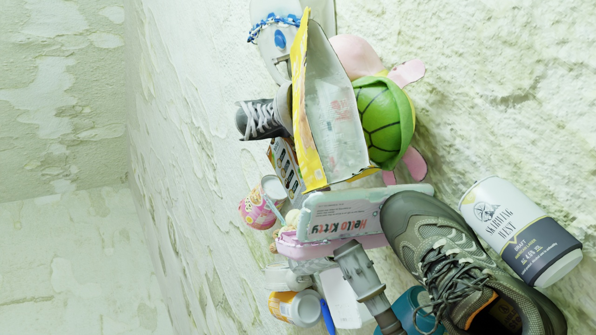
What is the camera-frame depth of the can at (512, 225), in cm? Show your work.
Edge pixels: (474, 183), (565, 275)
Real span across the line of sight ≈ 13.7 cm
Span in pixels = √((565 − 474)² + (275 − 183)²) = 129 px
Focal length ≈ 430 px
Depth = focal length × real span / span in pixels = 430 × 13.7 / 129 = 45.7 cm
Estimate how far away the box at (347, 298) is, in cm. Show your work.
Edge pixels: (321, 272), (358, 328)
Real span across the line of sight ≈ 12.1 cm
Span in pixels = √((358 − 321)² + (328 − 272)²) = 67 px
Depth = focal length × real span / span in pixels = 430 × 12.1 / 67 = 77.7 cm
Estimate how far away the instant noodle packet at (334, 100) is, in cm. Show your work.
Edge pixels: (305, 9), (360, 177)
Real span across the line of sight ≈ 24.2 cm
Span in pixels = √((360 − 305)² + (177 − 9)²) = 177 px
Depth = focal length × real span / span in pixels = 430 × 24.2 / 177 = 58.8 cm
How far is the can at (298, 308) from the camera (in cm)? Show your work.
Edge pixels: (268, 308), (321, 308)
Real span across the line of sight ≈ 11.5 cm
Span in pixels = 321 − 268 = 53 px
Depth = focal length × real span / span in pixels = 430 × 11.5 / 53 = 93.3 cm
